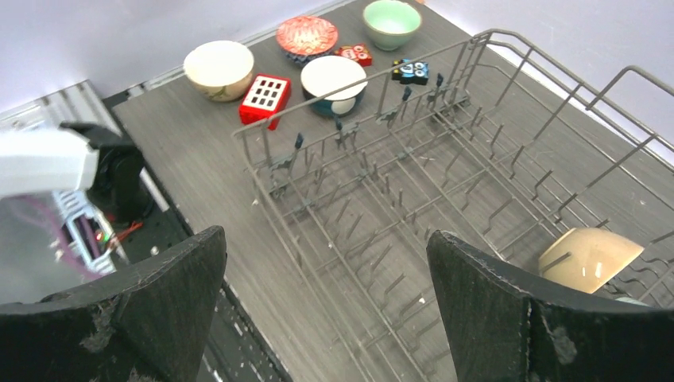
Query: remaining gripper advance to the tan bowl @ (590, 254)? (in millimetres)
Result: 110
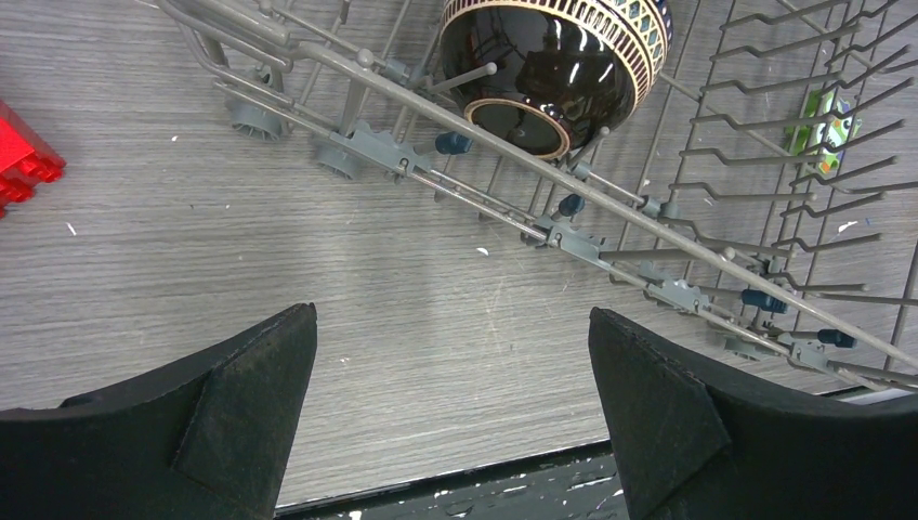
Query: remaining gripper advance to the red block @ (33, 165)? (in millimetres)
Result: 92
